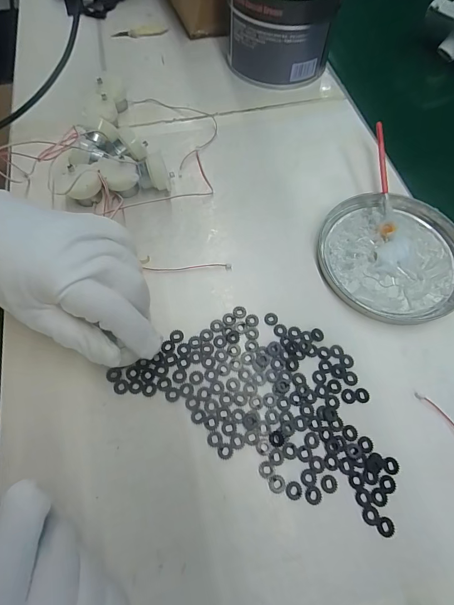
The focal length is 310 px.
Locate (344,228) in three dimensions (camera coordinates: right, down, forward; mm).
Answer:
(112, -71, 295)

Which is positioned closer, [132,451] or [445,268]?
[132,451]

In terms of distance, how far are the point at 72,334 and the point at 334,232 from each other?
0.235 metres

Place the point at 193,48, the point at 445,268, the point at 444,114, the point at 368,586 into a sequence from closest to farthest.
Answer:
the point at 368,586, the point at 445,268, the point at 193,48, the point at 444,114

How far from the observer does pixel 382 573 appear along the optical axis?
0.183 metres

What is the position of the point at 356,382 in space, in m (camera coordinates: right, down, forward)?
(0.097, 0.060, 0.231)

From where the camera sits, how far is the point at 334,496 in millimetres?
200

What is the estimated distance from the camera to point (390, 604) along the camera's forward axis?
177mm

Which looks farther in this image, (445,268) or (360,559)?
(445,268)

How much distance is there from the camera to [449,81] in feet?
1.428

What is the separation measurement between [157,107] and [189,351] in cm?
29.2

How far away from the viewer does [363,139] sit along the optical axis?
347 millimetres

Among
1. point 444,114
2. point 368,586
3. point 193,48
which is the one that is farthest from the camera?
point 444,114

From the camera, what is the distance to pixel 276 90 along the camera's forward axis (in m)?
0.381

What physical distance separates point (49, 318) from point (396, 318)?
0.259 meters

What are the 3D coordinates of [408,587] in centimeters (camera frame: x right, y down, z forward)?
(10.7, 16.9, 18.1)

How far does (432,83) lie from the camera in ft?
1.461

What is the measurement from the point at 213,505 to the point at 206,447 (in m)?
0.034

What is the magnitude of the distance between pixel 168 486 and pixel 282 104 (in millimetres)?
403

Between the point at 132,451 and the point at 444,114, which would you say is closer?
the point at 132,451

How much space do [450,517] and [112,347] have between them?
0.793 feet

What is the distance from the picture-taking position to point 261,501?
199mm

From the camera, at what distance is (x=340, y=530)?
193mm
